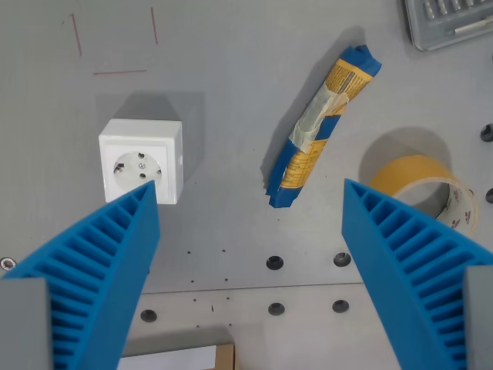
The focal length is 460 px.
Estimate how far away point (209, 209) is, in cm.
46.3
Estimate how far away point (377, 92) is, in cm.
41.4
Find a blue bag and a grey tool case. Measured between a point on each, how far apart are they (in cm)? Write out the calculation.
Blue bag: pixel (320, 127), depth ≈ 39.5 cm
Grey tool case: pixel (450, 23), depth ≈ 37.6 cm
Offset in the image plane ≈ 12.9 cm
Depth offset = 39.5 - 37.6 = 1.9 cm
Total distance = √(offset in the image plane² + depth offset²) = √(12.9² + 1.9²) = 13.0 cm
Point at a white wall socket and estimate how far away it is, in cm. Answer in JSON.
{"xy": [141, 159], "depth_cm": 40.3}
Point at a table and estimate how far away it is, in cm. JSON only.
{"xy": [231, 92], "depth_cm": 41.3}
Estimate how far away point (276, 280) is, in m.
0.502
